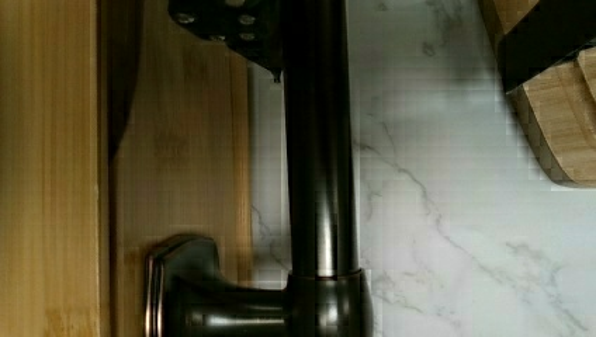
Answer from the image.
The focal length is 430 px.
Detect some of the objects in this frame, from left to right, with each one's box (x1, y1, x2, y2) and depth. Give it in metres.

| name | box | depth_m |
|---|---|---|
| wooden board | [0, 0, 110, 337] | 0.099 |
| light wooden box | [0, 0, 252, 337] | 0.119 |
| wooden board | [110, 1, 252, 337] | 0.153 |
| dark bronze metal handle | [146, 0, 372, 337] | 0.131 |
| wooden board | [510, 62, 596, 187] | 0.192 |

